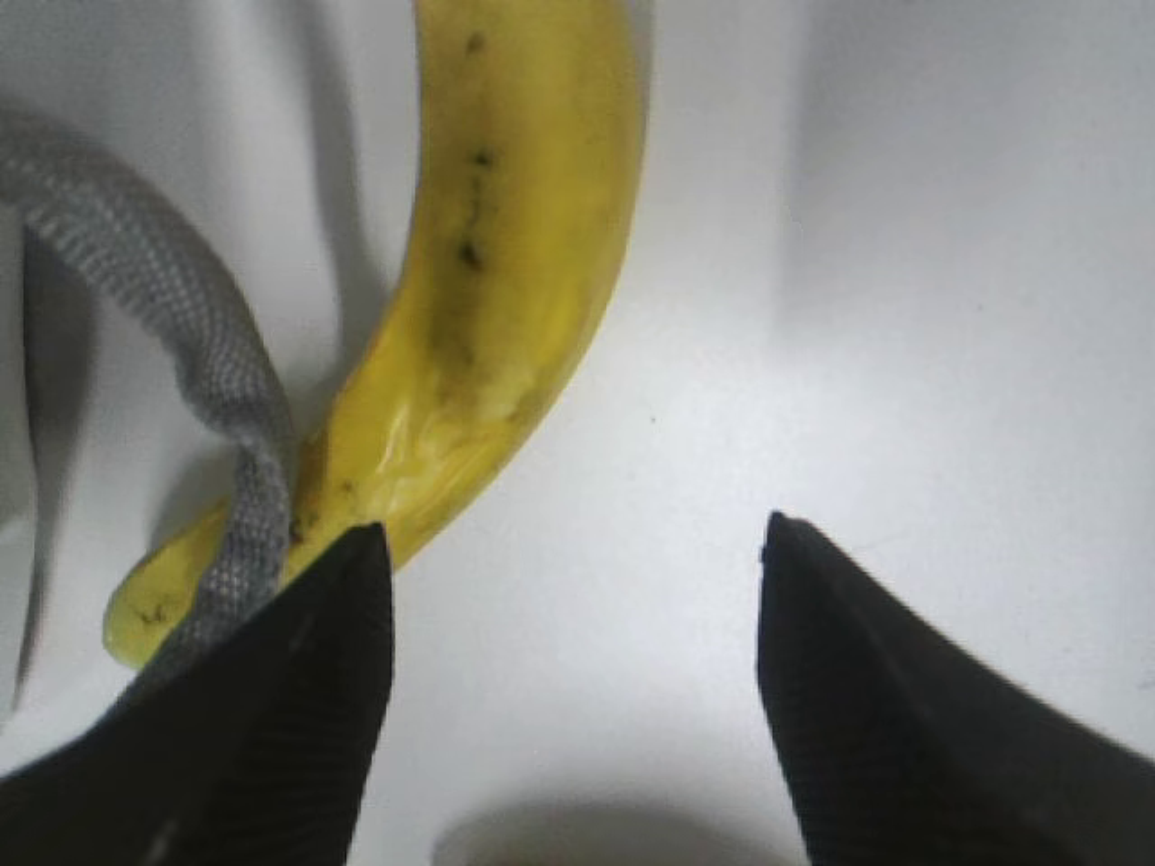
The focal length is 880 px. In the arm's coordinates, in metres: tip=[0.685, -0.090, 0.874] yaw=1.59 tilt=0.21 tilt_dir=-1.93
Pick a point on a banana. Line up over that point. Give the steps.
Banana: at (504, 235)
Where the gripper would land: (633, 403)
Offset right in the image: about -0.017 m
Offset up in the image: about 0.041 m
Image right, in the arm's axes = (cos(yaw), sin(yaw)) = (cos(1.59), sin(1.59)) = (-0.019, 1.000)
Image up, in the arm's axes = (-sin(yaw), cos(yaw)) = (-1.000, -0.019)
Move = offset right * image right + offset up * image up = -0.017 * (-0.019, 1.000) + 0.041 * (-1.000, -0.019) = (-0.041, -0.018) m
Goal = tip + move = (0.685, -0.090) + (-0.041, -0.018) = (0.644, -0.108) m
Length of the move = sqrt((-0.041)^2 + (-0.018)^2) = 0.045 m
Lined up to begin with (within 0.02 m)? 0.045 >= 0.02, so no
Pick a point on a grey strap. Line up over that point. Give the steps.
Grey strap: at (199, 359)
Where the gripper would land: (633, 403)
Offset right in the image: about -0.066 m
Offset up in the image: about 0.021 m
Image right, in the arm's axes = (cos(yaw), sin(yaw)) = (cos(1.59), sin(1.59)) = (-0.019, 1.000)
Image up, in the arm's axes = (-sin(yaw), cos(yaw)) = (-1.000, -0.019)
Move = offset right * image right + offset up * image up = -0.066 * (-0.019, 1.000) + 0.021 * (-1.000, -0.019) = (-0.020, -0.066) m
Goal = tip + move = (0.685, -0.090) + (-0.020, -0.066) = (0.665, -0.156) m
Length of the move = sqrt((-0.020)^2 + (-0.066)^2) = 0.069 m
Lined up to begin with (within 0.02 m)? 0.069 >= 0.02, so no
